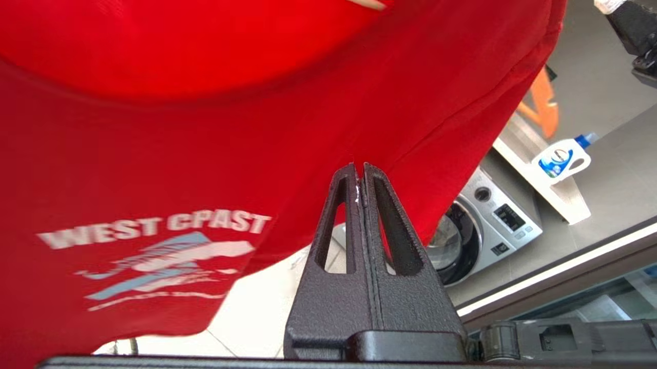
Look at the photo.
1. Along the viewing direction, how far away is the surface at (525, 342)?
45.2 cm
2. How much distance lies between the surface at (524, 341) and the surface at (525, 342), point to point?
0.2 cm
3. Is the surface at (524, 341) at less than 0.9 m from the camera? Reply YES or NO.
YES
